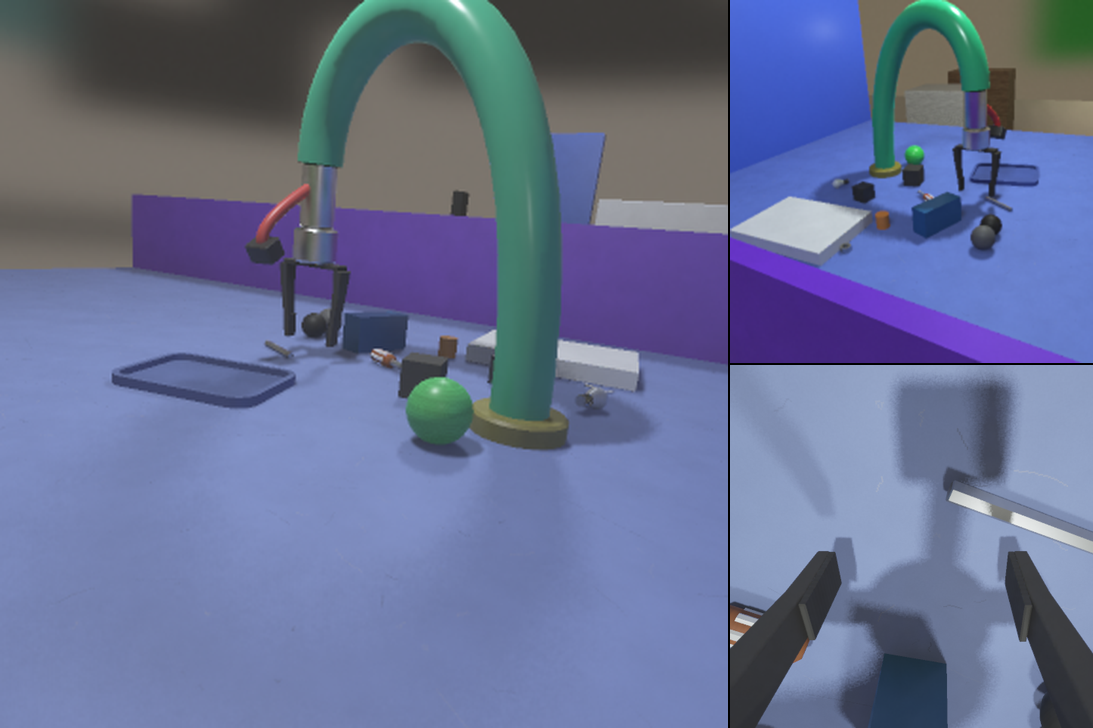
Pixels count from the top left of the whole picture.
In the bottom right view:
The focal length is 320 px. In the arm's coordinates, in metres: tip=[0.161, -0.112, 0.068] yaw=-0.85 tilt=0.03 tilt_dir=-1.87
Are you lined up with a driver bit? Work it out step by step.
Driver bit: pixel (1030, 520)
Where the gripper would land: (924, 537)
Gap right in the image ≈ 0.044 m
Gap up in the image ≈ 0.012 m
Image right, in the arm's axes = (cos(yaw), sin(yaw)) = (cos(-0.85), sin(-0.85)) = (0.660, -0.751)
Image up, in the arm's axes = (-sin(yaw), cos(yaw)) = (0.751, 0.660)
Move = gap right × image right + gap up × image up = 0.044 × (0.660, -0.751) + 0.012 × (0.751, 0.660) = (0.038, -0.025) m
Goal = tip + move = (0.161, -0.112) + (0.038, -0.025) = (0.199, -0.137) m
Distance to move = √(0.038² + (-0.025)²) = 0.045 m
Lined up (within 0.02 m)? 0.045 ≥ 0.02, so no
